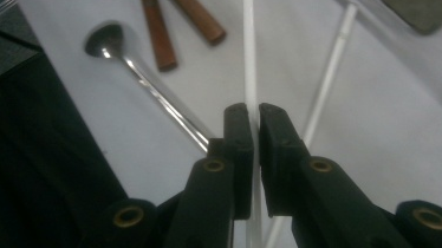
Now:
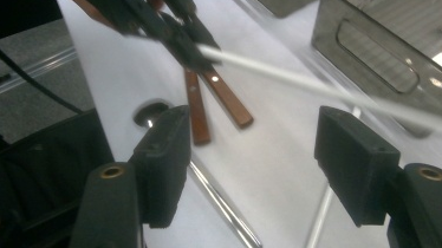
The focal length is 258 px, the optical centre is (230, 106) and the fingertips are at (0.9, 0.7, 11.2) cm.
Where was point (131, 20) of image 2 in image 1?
out of view
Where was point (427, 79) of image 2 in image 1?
out of view
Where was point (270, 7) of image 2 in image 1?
out of view
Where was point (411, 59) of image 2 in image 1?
out of view
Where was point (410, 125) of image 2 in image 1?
[416, 21]
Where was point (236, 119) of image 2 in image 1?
[206, 35]
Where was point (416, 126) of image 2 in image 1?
[423, 22]
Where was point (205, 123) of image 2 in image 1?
[168, 44]
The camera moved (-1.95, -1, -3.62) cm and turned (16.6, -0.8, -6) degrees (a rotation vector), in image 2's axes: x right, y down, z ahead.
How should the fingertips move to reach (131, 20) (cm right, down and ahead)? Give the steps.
Match in image 1: out of view, so can't triangulate
Estimated depth ≈ 16.7 cm
Right of the camera = (x − centre x) × depth ÷ focal length = (131 − 230) × 16.7 ÷ 258 = -6.4 cm
Down from the camera = (y − centre y) × depth ÷ focal length = (20 − 106) × 16.7 ÷ 258 = -5.6 cm
From the fingertips = (right, down, depth) − fingertips = (-6.4, -5.6, 16.7) − (0.9, 0.7, 11.2) = (-7.3, -6.3, 5.5) cm
Is that point where the fingertips would close? no
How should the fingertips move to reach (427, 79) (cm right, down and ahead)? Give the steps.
Match in image 1: out of view, so can't triangulate
Estimated depth ≈ 18.9 cm
Right of the camera ≈ 14.6 cm
Down from the camera ≈ -2.0 cm
From the fingertips = (right, down, depth) − fingertips = (14.6, -2.0, 18.9) − (0.9, 0.7, 11.2) = (13.7, -2.7, 7.7) cm
Is that point where the fingertips would close? no
